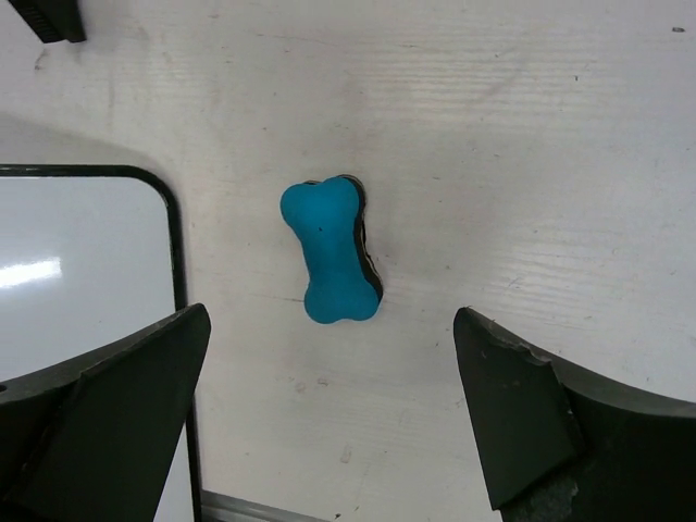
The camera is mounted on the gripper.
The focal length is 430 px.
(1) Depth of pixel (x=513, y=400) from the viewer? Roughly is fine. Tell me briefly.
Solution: I'd estimate 10 cm.
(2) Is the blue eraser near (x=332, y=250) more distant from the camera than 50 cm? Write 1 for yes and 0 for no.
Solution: 0
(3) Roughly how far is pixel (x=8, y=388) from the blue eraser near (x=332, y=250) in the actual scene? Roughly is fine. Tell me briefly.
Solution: approx 15 cm
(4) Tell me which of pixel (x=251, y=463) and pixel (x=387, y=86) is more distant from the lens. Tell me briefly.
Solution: The farther one is pixel (x=251, y=463).
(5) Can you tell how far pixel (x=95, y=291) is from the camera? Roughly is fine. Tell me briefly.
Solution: 27 cm.
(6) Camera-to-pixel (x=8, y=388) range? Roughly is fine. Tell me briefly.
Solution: Pixel (x=8, y=388) sits about 8 cm away.
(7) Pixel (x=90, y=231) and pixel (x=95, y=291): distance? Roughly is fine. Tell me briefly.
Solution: About 4 cm apart.
